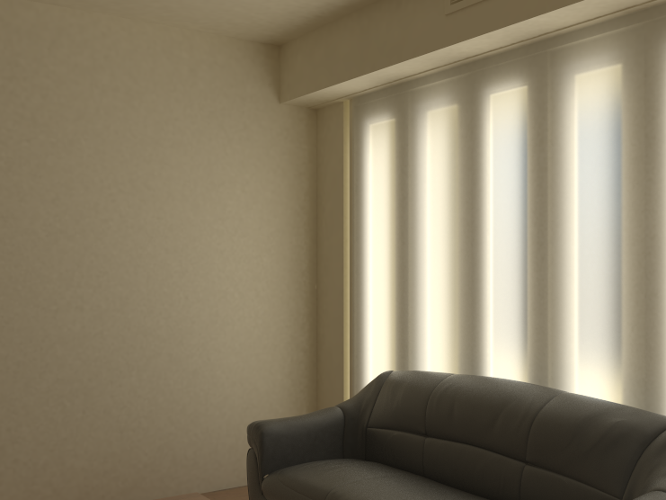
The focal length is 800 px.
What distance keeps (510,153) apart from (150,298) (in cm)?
240

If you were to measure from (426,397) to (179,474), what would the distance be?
194cm

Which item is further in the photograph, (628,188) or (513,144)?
(513,144)

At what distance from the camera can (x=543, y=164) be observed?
390cm

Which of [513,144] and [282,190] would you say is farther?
[282,190]

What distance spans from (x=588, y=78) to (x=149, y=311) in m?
2.94

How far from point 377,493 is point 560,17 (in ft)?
7.52

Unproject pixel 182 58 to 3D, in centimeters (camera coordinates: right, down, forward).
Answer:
(-97, -123, 518)

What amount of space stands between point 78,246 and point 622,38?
10.5 feet

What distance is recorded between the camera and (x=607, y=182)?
3580 millimetres

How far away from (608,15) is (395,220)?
6.00 ft

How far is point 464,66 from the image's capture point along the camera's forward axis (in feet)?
14.4

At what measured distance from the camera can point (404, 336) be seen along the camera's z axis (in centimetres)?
481

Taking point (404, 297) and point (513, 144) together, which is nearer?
point (513, 144)

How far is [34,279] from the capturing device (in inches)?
184

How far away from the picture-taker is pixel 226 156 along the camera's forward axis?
5.34 m

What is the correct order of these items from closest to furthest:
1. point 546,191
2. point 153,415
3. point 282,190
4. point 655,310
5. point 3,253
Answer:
point 655,310 < point 546,191 < point 3,253 < point 153,415 < point 282,190

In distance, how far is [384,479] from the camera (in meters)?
3.72

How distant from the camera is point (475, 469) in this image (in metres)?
3.63

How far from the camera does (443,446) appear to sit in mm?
3837

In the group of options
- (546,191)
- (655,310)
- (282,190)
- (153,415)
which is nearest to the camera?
(655,310)

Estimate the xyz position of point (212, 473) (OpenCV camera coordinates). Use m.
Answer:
(-0.79, 1.47, 5.24)

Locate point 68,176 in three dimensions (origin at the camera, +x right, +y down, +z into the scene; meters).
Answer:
(-1.56, -0.43, 4.78)
